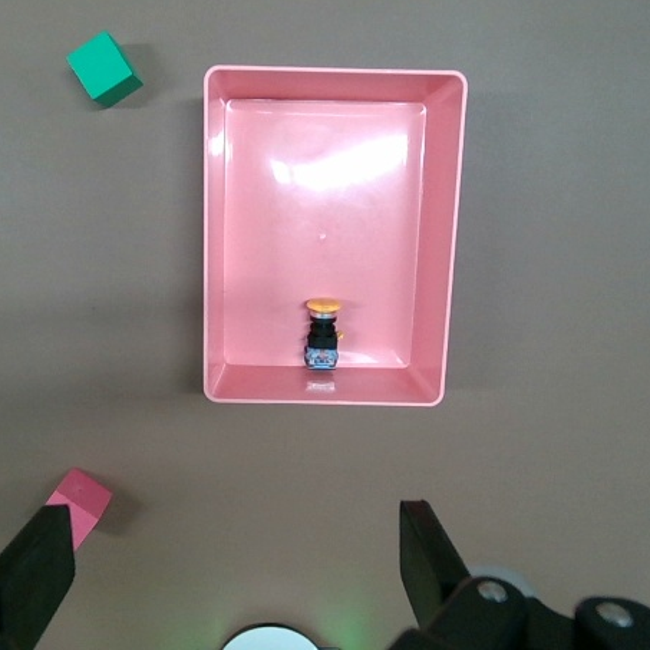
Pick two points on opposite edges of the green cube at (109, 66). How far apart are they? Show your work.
Physical size: about 5.0 cm
Edges: (83, 83), (125, 57)
Size in the image = sqrt((125 - 83)^2 + (83 - 57)^2) = 49 px
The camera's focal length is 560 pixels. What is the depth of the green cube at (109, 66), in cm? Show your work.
Depth = focal length * physical size / size in the image = 560 * 5.0 / 49 = 57.1 cm
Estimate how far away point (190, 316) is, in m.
0.65
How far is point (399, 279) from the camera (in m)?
0.63
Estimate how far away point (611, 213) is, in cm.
61.7
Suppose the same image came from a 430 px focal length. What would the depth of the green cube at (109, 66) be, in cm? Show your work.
Depth = focal length * physical size / size in the image = 430 * 5.0 / 49 = 43.9 cm
